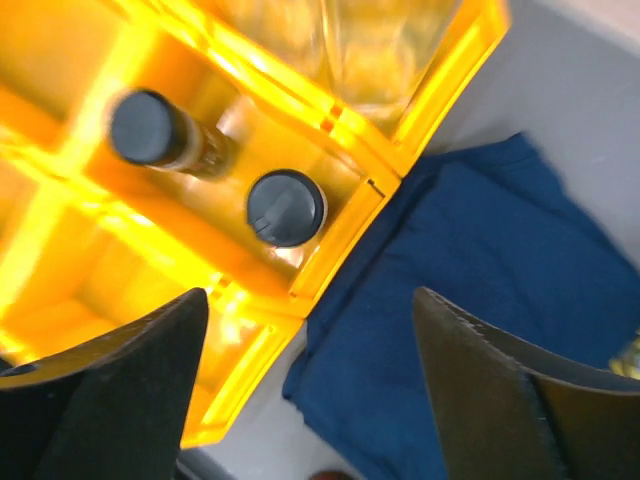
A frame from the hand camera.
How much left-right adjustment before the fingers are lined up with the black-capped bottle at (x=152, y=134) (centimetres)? It comes to 8.3 cm to the left.
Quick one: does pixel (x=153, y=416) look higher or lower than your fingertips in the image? In the image, pixel (x=153, y=416) appears lower than the fingertips.
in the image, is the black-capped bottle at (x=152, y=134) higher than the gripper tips Yes.
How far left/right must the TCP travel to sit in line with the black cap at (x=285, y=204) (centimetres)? Something like 1.4 cm to the left.
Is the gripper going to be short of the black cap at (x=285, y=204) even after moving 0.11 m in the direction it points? no
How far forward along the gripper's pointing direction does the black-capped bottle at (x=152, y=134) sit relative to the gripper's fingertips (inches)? Around 3.7 in to go.
